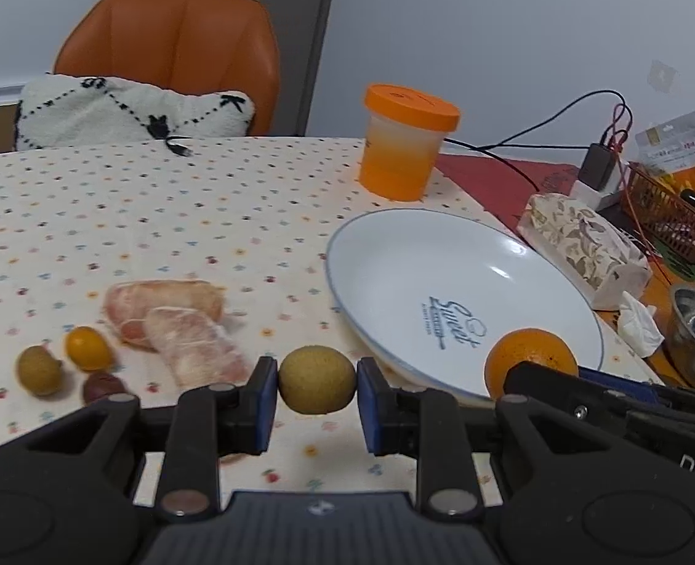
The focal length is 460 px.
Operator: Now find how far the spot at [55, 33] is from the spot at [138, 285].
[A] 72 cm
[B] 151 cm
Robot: B
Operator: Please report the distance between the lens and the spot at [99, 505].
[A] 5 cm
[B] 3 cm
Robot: A
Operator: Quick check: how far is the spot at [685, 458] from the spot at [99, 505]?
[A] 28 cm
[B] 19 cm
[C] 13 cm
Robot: C
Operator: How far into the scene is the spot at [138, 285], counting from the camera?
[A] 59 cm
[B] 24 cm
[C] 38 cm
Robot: B
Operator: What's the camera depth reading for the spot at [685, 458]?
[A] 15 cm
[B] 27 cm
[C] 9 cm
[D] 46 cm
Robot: C
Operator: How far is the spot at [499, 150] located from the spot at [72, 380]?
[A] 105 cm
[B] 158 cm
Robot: A
